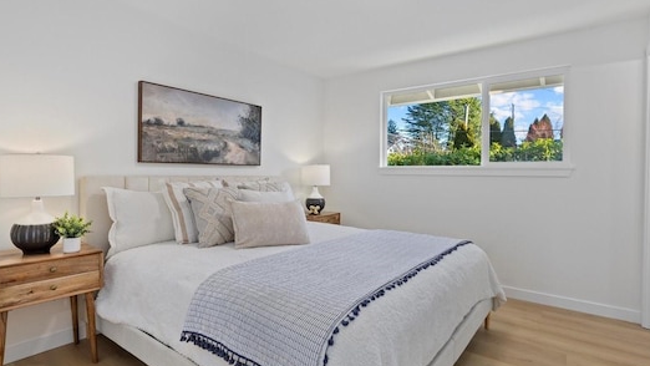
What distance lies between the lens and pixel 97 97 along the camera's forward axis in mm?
2578

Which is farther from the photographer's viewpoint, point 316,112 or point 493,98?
point 316,112

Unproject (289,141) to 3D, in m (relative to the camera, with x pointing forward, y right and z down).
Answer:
(4.21, -0.42, -0.49)

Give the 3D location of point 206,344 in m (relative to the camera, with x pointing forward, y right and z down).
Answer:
(1.51, -0.50, 0.67)

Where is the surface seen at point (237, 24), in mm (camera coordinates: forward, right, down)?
(2969, -731, -1324)

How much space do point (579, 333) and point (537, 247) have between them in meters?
0.80

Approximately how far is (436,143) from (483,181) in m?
0.69

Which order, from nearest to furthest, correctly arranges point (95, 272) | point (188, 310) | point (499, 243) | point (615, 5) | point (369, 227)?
point (188, 310) → point (95, 272) → point (615, 5) → point (499, 243) → point (369, 227)

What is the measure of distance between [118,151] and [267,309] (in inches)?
78.9

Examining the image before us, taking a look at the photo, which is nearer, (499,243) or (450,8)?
(450,8)

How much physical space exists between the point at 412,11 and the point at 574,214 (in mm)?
2175

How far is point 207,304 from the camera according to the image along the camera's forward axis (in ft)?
5.18

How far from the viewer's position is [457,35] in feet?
10.2

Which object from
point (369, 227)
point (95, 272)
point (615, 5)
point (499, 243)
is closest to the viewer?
point (95, 272)

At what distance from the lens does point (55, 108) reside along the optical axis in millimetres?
2375

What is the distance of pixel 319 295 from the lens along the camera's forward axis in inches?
56.4

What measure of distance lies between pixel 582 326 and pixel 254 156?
10.5 ft

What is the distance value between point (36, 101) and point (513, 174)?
377 cm

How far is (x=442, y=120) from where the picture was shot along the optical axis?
3.90 m

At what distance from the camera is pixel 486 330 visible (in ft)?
8.71

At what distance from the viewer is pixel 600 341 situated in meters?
2.48

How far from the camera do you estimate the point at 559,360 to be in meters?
2.22
